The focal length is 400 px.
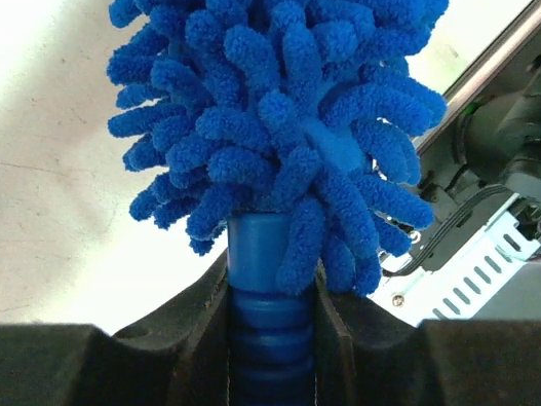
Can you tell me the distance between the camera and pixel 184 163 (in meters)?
0.10

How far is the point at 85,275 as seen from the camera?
0.29m

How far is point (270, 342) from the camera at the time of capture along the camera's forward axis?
100 mm

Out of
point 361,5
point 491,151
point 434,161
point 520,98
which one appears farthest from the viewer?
point 434,161

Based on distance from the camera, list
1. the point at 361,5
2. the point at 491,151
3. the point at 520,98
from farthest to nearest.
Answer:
1. the point at 491,151
2. the point at 520,98
3. the point at 361,5

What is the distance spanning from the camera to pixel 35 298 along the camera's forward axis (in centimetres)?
29.0

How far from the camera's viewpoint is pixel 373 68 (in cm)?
10.5

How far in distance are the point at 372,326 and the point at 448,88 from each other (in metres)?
0.26

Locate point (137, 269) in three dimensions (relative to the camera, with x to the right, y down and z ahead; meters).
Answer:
(-0.096, 0.048, 0.290)

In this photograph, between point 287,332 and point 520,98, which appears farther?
point 520,98

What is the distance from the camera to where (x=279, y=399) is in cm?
10.1

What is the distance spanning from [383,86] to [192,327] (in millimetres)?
73

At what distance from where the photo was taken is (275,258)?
0.336 feet

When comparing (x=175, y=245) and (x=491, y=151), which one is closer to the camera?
(x=491, y=151)

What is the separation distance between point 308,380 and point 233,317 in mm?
26

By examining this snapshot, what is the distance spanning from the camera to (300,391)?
10.2 centimetres

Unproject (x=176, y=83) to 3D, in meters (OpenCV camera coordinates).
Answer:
(-0.024, -0.030, 0.103)

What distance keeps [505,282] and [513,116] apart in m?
0.17

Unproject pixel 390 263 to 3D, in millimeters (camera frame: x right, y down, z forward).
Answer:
(87, 44, 292)

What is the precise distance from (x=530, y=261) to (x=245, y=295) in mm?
283

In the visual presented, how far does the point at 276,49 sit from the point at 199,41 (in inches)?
0.73

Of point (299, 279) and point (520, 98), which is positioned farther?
point (520, 98)

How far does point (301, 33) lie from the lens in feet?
0.30
